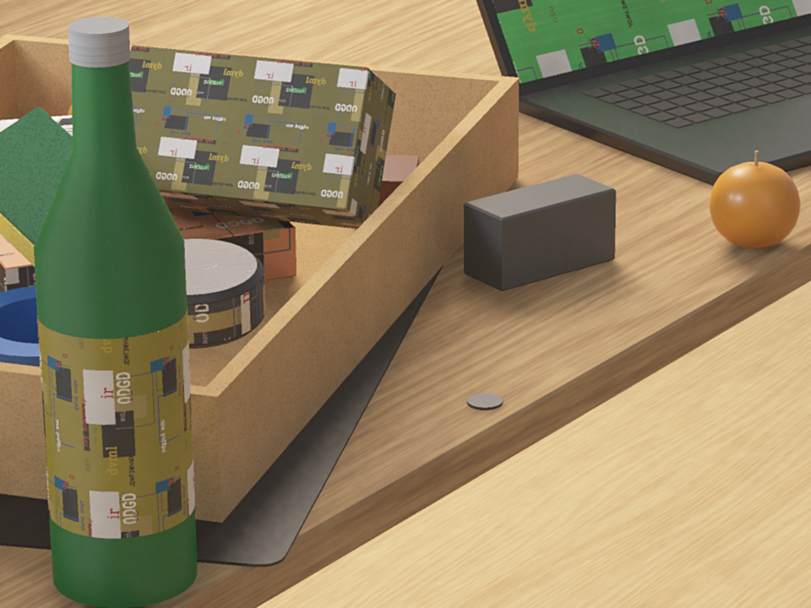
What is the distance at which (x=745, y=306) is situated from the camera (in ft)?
6.52

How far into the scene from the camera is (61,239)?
58.68 inches

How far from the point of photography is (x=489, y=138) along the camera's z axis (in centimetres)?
209.0

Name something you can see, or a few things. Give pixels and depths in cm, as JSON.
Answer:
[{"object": "box", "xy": [262, 134], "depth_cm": 192.7}, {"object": "coin", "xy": [485, 401], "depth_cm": 179.6}]

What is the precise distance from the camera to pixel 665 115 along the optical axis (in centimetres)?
227.1

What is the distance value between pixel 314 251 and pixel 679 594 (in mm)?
1648

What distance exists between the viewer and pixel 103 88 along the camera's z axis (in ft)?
4.83

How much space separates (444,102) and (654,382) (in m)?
2.06

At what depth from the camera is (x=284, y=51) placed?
2482mm

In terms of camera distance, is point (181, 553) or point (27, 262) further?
point (27, 262)

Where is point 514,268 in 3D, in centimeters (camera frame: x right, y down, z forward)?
(7.1, -2.3, 196.7)

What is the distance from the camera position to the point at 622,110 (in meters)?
2.29

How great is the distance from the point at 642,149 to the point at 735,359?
2.08 meters

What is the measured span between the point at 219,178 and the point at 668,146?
0.42m

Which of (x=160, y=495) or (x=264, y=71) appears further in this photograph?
(x=264, y=71)

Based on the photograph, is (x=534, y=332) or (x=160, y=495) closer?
(x=160, y=495)

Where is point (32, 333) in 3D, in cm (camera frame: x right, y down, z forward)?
(-22.7, 1.8, 182.9)

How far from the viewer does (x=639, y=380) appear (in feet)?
6.21
